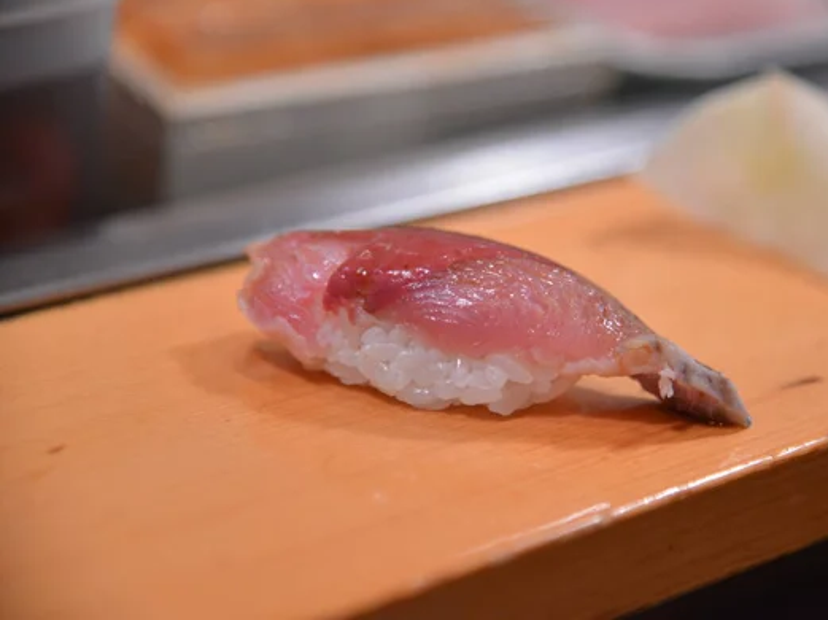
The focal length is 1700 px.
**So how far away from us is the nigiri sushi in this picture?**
10.7 inches

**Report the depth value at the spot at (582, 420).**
10.9 inches

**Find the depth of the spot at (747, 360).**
11.8 inches

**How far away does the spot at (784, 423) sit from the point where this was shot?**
11.0 inches

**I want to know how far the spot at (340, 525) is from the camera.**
9.8 inches

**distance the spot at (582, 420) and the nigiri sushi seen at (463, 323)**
1.0 inches

